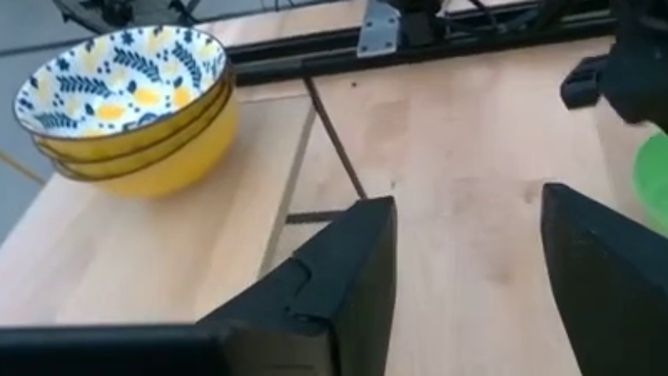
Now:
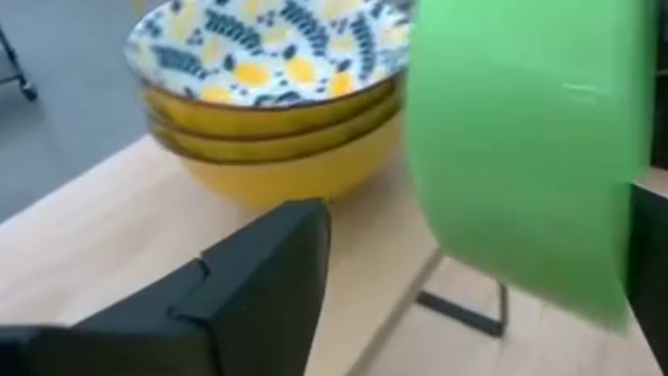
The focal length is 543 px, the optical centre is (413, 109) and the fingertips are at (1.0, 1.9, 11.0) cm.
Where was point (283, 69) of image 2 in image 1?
[132, 100]
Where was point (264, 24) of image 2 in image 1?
[104, 72]
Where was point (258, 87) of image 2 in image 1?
[119, 119]
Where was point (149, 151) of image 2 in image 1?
[65, 188]
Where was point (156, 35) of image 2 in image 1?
[31, 108]
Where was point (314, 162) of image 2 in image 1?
[189, 149]
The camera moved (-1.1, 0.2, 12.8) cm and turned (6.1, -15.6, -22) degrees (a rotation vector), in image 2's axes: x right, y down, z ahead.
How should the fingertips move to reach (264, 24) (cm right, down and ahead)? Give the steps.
Match in image 1: (104, 72)
Lens distortion: small
Corrected for the turn = (104, 72) rotated by (-6.1, 15.6, 22) degrees = (297, 55)
Disparity in x = 297 - 264 = 33 px
Pixels from centre = 297 - 413 = -116 px
Depth = (focal length · move right - pixels from centre · move ahead) / disparity = (543 · (-1.1) - (-116) · 12.8) / 33 = (-597.3 - (-1484.8)) / 33 = 887.5 / 33 = 26.9 cm
Right of the camera = (x - centre x) · depth / focal length = (264 - 413) · 26.9 / 543 = -7.4 cm
Down from the camera = (y - centre y) · depth / focal length = (24 - 109) · 26.9 / 543 = -4.2 cm
From the fingertips = (right, down, depth) - fingertips = (-7.4, -4.2, 26.9) - (1.0, 1.9, 11.0) = (-8.4, -6.1, 15.9) cm
If I closed now, would that point be between the fingertips? no
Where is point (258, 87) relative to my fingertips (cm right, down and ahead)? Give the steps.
Match in image 1: (119, 119)
Lens distortion: small
Corrected for the turn = (119, 119) rotated by (-6.1, 15.6, 22) degrees = (292, 98)
Disparity in x = 292 - 258 = 34 px
Pixels from centre = 292 - 413 = -121 px
Depth = (focal length · move right - pixels from centre · move ahead) / disparity = (543 · (-1.1) - (-121) · 12.8) / 34 = (-597.3 - (-1548.8)) / 34 = 951.5 / 34 = 28.0 cm
Right of the camera = (x - centre x) · depth / focal length = (258 - 413) · 28.0 / 543 = -8.0 cm
Down from the camera = (y - centre y) · depth / focal length = (87 - 109) · 28.0 / 543 = -1.1 cm
From the fingertips = (right, down, depth) - fingertips = (-8.0, -1.1, 28.0) - (1.0, 1.9, 11.0) = (-9.0, -3.0, 17.0) cm
If I closed now, would that point be between the fingertips? no
